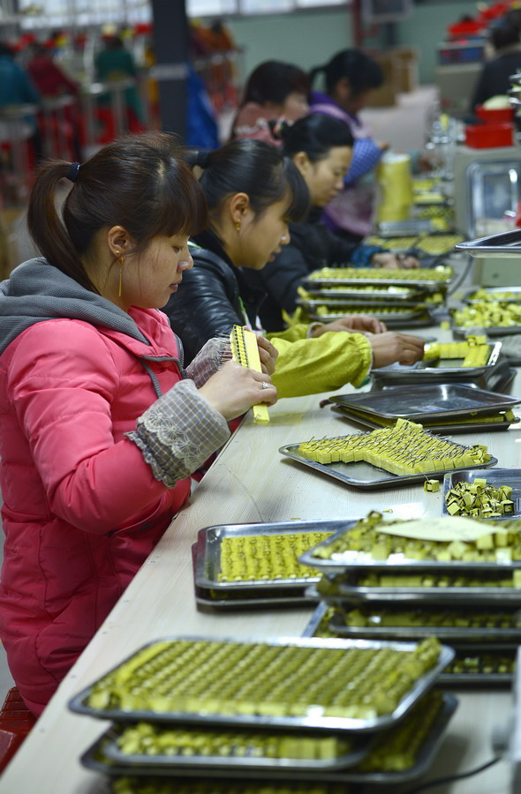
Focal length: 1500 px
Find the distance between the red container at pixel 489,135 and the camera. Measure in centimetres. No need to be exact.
The depth is 454 centimetres.
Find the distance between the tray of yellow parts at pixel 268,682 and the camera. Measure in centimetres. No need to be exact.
The depth is 163 centimetres.
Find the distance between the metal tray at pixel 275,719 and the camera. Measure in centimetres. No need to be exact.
The depth is 157 centimetres.
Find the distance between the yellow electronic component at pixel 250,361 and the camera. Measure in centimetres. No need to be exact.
The depth is 234 centimetres.
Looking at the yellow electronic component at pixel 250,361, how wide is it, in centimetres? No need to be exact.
Just about 3 centimetres.
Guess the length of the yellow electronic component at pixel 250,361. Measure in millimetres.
I make the yellow electronic component at pixel 250,361 about 160 millimetres.
